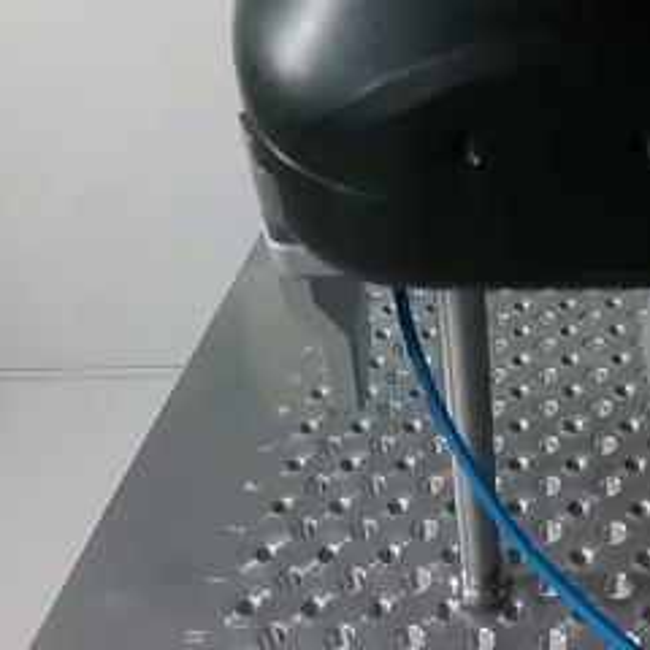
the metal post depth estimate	0.19 meters
